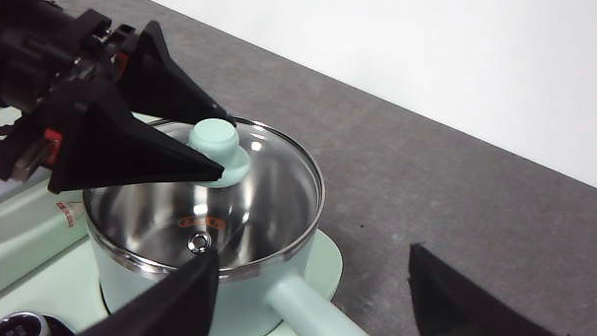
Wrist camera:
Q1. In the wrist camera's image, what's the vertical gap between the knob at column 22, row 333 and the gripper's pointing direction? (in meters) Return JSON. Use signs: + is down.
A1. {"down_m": 0.126}

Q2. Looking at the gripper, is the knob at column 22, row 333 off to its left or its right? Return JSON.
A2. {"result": "left"}

